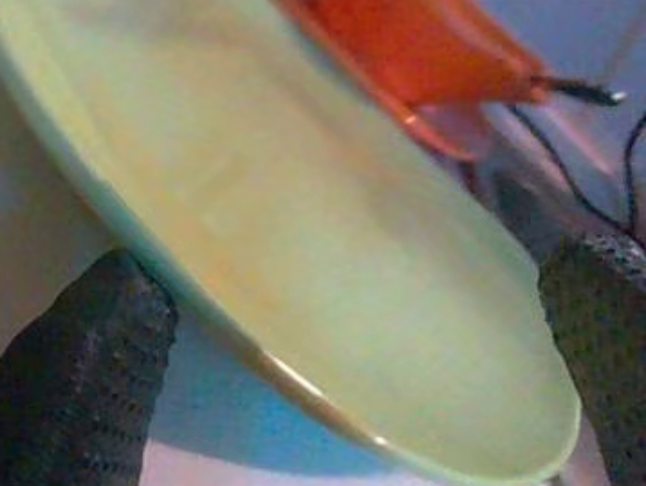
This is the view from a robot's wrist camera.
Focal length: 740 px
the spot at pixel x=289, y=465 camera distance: 15.4 cm
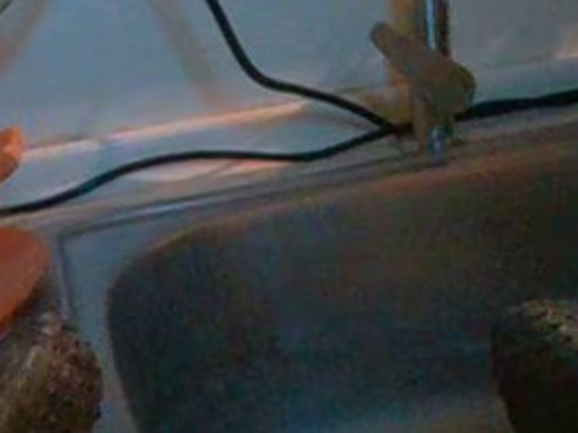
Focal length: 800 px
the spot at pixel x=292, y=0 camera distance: 51.1 cm
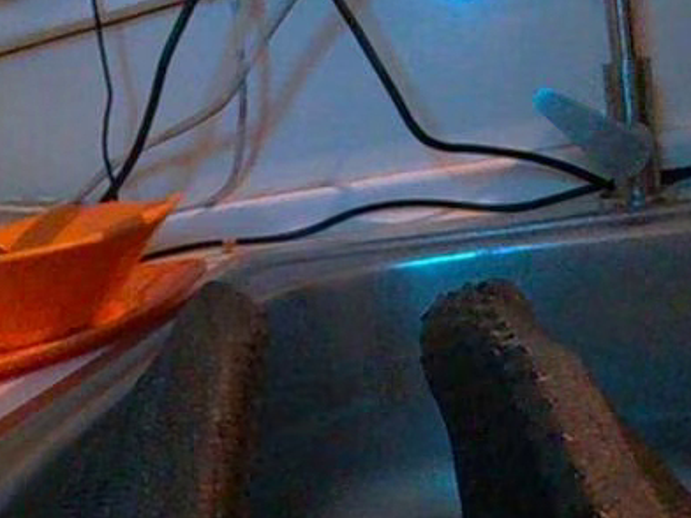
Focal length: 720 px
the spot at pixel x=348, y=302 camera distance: 44.6 cm
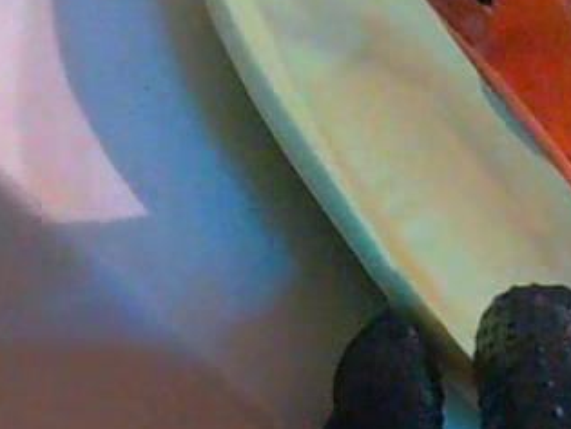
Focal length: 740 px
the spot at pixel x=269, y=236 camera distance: 11.8 cm
